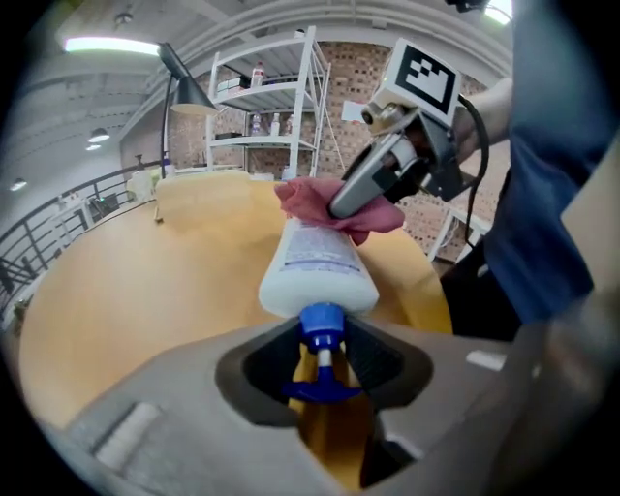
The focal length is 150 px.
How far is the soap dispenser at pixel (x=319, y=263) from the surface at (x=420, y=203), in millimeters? approx. 1690 millimeters
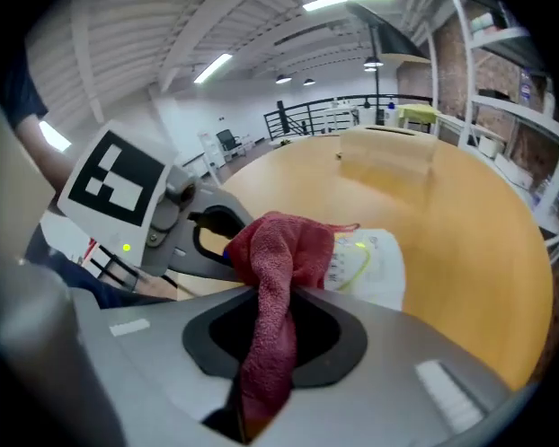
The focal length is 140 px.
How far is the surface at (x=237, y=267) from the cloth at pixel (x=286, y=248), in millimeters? approx. 46 millimeters
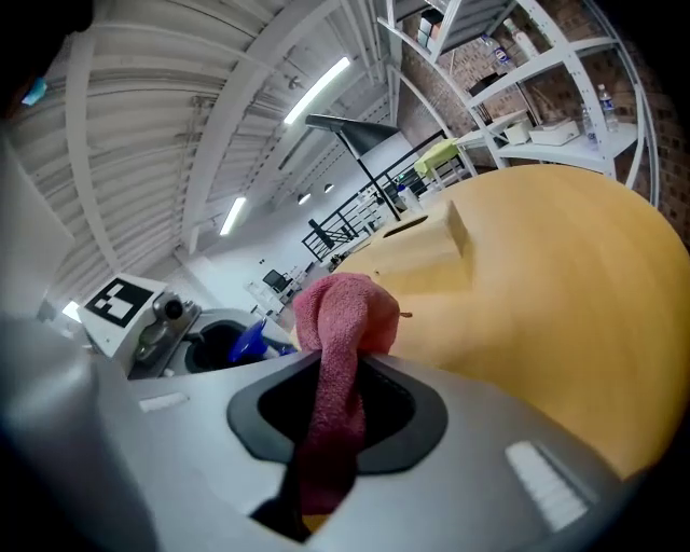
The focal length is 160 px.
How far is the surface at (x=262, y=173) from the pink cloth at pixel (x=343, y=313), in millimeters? approx. 4491 millimeters
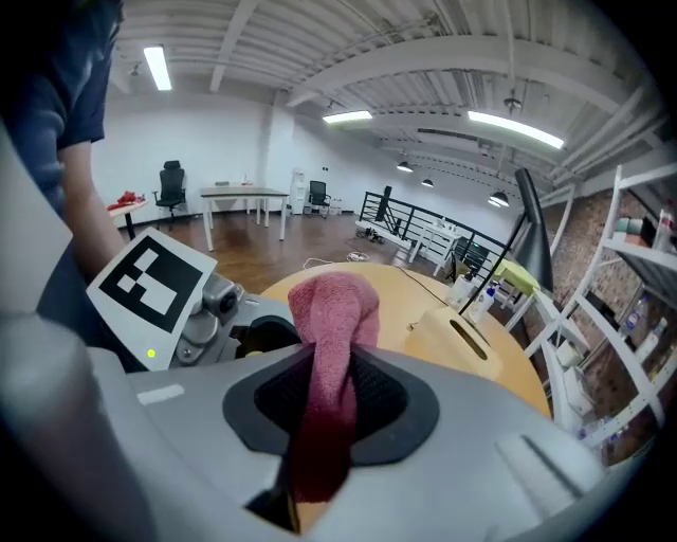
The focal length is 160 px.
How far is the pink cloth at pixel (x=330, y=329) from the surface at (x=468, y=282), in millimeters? approx. 623 millimeters
